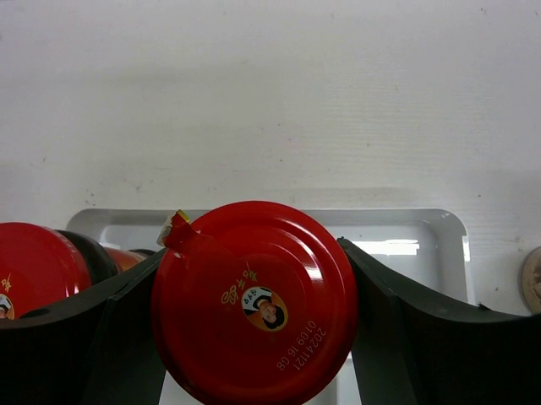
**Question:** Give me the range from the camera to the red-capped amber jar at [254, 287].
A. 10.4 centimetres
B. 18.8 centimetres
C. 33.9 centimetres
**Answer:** A. 10.4 centimetres

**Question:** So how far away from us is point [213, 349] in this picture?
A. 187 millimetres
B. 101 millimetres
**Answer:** B. 101 millimetres

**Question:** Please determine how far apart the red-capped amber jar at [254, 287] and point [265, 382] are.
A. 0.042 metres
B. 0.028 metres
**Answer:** B. 0.028 metres

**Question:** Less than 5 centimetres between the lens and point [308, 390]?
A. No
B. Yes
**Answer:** A. No

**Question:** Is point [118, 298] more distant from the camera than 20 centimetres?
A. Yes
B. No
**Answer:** B. No

